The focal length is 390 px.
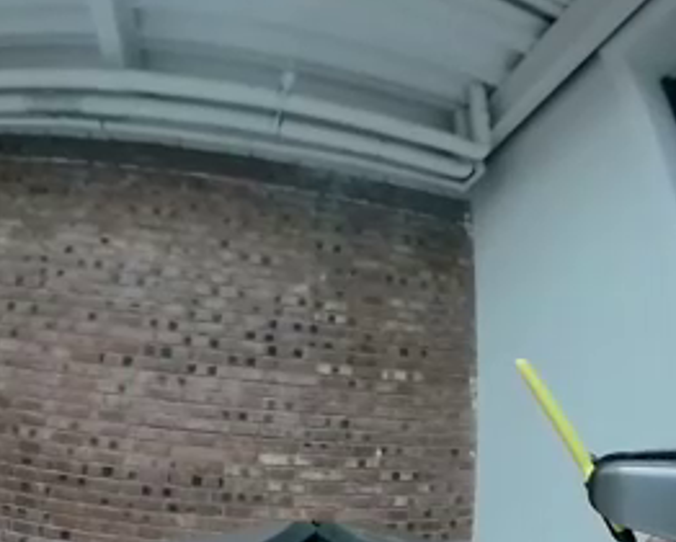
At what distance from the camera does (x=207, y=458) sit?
4.514 ft

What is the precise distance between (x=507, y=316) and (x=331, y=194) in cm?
102.3

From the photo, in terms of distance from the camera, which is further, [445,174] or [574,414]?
[445,174]

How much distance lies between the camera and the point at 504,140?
1.966m

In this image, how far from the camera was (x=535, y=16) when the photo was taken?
1462 millimetres

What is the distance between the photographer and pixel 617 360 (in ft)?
3.685

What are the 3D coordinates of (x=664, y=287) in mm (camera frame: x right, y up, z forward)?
(993, -17, 1010)

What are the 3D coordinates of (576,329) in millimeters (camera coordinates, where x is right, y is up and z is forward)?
(889, -192, 1327)

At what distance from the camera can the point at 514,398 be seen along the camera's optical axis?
1.558m

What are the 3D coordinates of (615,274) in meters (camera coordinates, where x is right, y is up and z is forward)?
(0.952, 0.013, 1.205)

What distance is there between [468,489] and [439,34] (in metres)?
2.071

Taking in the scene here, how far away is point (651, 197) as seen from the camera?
3.614 ft

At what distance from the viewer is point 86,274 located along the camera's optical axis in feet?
4.854

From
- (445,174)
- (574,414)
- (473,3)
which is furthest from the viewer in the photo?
(445,174)

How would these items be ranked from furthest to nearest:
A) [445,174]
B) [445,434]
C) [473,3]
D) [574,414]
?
[445,174] > [445,434] > [473,3] > [574,414]

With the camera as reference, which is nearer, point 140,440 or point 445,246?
point 140,440

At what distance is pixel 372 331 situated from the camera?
5.808 feet

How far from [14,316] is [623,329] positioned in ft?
7.561

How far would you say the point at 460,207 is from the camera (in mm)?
2175

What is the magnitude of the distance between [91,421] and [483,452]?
1734mm

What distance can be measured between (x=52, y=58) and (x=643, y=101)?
2503 millimetres

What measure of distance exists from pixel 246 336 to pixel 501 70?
170.9 cm

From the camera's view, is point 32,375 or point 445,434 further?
point 445,434
